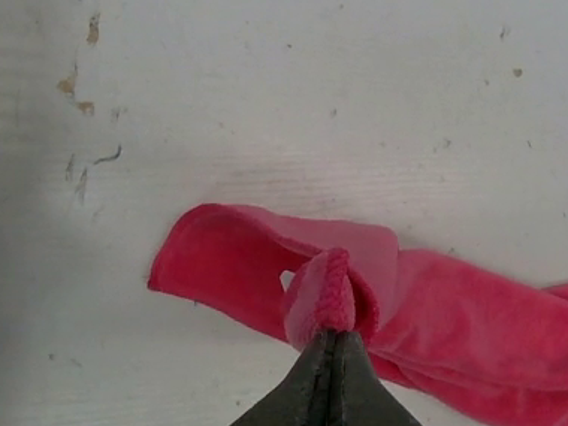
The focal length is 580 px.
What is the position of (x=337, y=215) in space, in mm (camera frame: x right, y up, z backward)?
(32, -2, -346)

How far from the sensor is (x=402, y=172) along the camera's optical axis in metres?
0.35

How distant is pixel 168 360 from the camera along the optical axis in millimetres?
331

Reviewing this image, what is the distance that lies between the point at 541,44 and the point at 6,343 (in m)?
0.36

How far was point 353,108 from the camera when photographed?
13.74 inches

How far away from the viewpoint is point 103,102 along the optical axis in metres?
0.33

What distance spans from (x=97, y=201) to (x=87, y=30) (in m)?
0.09

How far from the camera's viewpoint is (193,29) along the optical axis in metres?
0.34

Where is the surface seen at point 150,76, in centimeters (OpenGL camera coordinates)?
(-7.1, 7.3, -33.2)

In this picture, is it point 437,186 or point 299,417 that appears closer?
point 299,417

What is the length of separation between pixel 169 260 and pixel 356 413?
248 mm

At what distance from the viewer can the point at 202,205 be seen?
33.3cm

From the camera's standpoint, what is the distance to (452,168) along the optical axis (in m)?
0.36

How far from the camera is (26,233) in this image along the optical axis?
322mm

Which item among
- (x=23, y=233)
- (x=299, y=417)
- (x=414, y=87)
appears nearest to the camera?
(x=299, y=417)

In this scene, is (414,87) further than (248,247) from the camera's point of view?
Yes

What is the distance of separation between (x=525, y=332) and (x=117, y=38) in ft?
0.95

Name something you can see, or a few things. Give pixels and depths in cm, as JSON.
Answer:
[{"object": "pink towel", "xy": [556, 326], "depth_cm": 34.4}]
